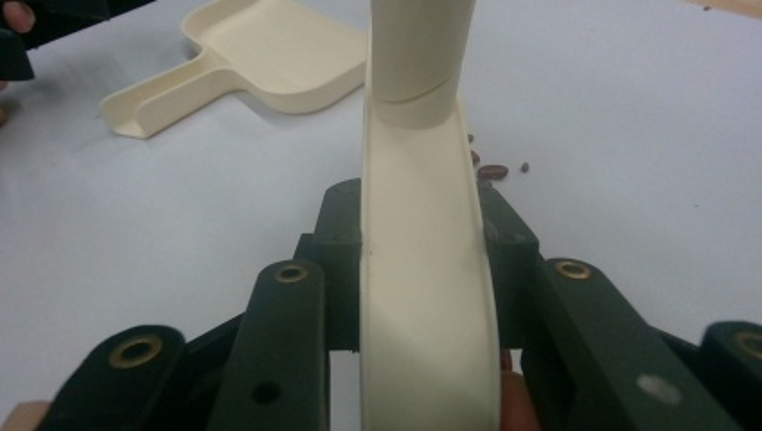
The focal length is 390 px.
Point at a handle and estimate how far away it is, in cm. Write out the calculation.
Location: (150, 105)
Edge pixels: (109, 126), (227, 67)
Size in pixels = √((227 - 109)² + (126 - 67)²) = 132 px
Actual size ≈ 8.6 cm
Depth = focal length × actual size / size in pixels = 390 × 8.6 / 132 = 25.4 cm
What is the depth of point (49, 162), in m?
0.251
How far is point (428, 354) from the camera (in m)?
0.069
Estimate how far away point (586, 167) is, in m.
0.200
